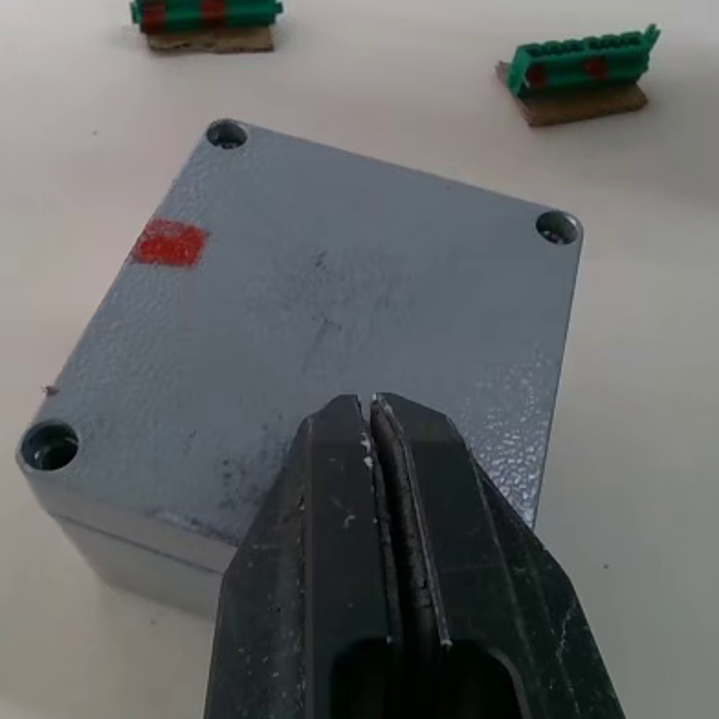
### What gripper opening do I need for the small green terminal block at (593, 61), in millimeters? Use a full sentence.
Edge to edge, the small green terminal block at (593, 61) spans 16 millimeters.

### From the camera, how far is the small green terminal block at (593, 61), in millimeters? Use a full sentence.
Relative to the camera, the small green terminal block at (593, 61) sits at a depth of 231 millimeters.

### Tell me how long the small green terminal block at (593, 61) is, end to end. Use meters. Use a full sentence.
Measured along its longest side, the small green terminal block at (593, 61) is about 0.046 meters.

